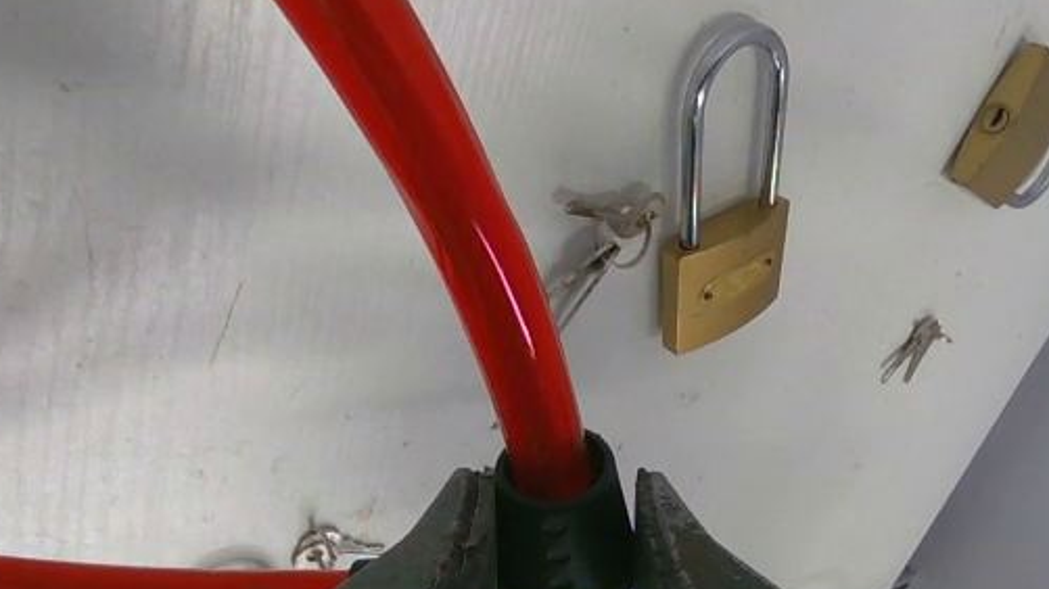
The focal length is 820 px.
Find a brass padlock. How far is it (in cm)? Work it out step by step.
Position in the image: (726, 260)
Edges: (711, 341), (754, 22)
Size in the image = √((754 - 711)² + (341 - 22)²) = 322 px
Real size ≈ 11.4 cm
Distance from the camera = focal length · real size / size in the image = 820 · 11.4 / 322 = 29.0 cm
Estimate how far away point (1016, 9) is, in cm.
34.9
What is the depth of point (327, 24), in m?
0.090
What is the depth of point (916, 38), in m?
0.317
